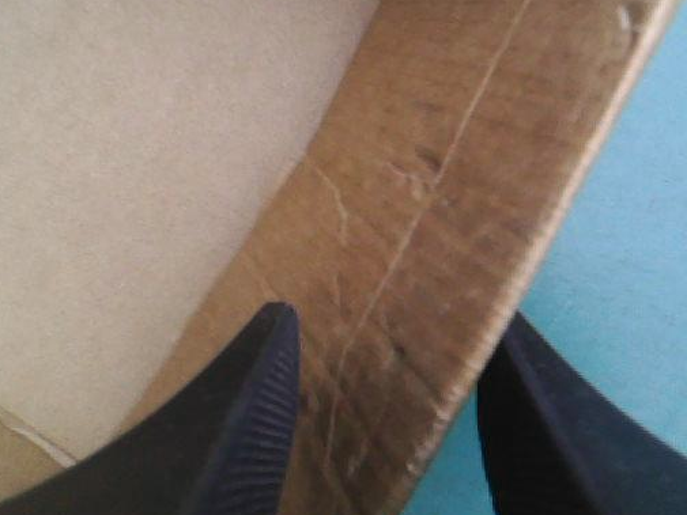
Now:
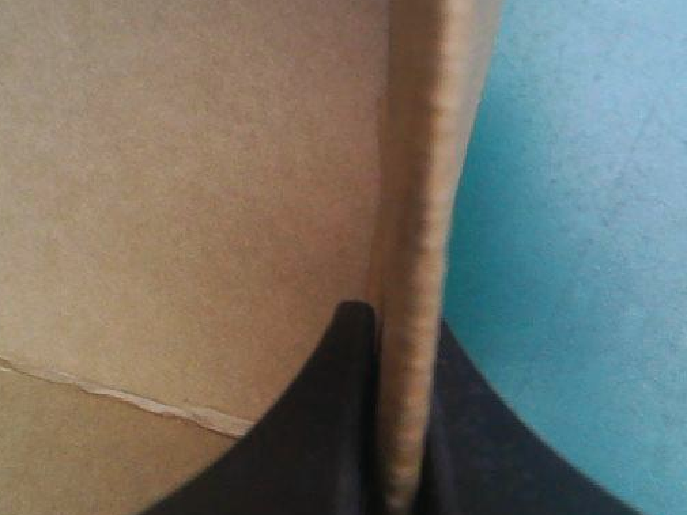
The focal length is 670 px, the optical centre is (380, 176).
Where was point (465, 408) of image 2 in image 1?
on the gripper
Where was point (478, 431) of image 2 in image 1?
on the gripper
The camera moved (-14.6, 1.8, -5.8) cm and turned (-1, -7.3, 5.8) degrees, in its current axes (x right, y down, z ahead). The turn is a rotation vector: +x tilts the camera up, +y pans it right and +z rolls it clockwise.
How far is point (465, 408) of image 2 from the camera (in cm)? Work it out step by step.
In image 1: it moves with the camera, so can't triangulate
Estimated depth: about 8.4 cm
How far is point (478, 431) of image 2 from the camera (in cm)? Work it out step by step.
In image 1: it moves with the camera, so can't triangulate
Estimated depth: about 7.9 cm
